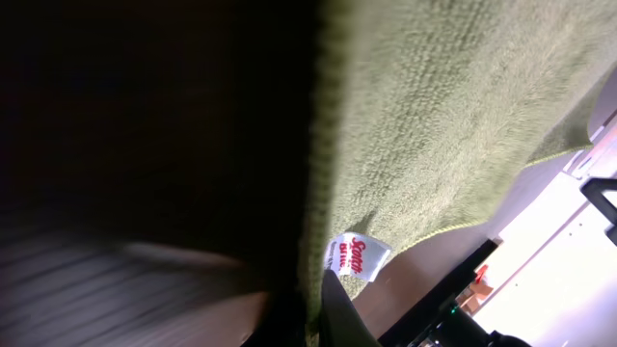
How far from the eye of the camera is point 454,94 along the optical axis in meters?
0.10

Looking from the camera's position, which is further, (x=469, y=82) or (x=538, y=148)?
(x=538, y=148)

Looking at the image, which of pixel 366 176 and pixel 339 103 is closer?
pixel 339 103

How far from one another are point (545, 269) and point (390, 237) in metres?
3.80

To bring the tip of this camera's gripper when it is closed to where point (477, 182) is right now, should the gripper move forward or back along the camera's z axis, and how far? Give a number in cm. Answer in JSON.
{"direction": "forward", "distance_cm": 9.9}

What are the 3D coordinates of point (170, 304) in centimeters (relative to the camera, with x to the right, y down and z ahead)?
(-3.1, 2.9, 6.8)

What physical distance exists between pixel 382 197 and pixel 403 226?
0.152 ft

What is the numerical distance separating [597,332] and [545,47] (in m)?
3.85

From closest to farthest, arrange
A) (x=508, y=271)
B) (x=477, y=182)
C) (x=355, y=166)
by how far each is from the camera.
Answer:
(x=355, y=166)
(x=477, y=182)
(x=508, y=271)

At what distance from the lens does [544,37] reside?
0.12 meters

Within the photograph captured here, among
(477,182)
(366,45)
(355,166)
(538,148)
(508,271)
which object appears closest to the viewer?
(366,45)

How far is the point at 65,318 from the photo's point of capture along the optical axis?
0.05 metres

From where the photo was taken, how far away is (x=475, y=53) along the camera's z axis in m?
0.09

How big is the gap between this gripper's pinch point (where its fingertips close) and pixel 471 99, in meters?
0.08

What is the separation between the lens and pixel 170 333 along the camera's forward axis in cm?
7.5

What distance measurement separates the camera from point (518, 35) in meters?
0.10

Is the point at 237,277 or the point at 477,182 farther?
the point at 477,182

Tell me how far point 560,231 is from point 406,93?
3.85m

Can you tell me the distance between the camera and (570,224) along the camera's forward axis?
2995 millimetres

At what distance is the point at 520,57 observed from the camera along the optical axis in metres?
0.11

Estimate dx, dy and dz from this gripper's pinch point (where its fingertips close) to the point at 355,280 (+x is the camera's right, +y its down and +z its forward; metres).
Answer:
(0.021, 0.015, 0.048)

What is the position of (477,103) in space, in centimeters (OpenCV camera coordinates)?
(6.2, -2.6, 11.5)

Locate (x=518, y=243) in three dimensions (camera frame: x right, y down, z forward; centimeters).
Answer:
(218.4, 73.0, 326.8)

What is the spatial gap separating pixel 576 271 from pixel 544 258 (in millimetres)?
259

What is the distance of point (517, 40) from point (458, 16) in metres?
0.04

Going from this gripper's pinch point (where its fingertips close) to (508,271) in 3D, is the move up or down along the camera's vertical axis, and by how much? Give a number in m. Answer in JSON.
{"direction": "down", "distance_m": 0.983}

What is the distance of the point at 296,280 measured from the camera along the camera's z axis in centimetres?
8.7
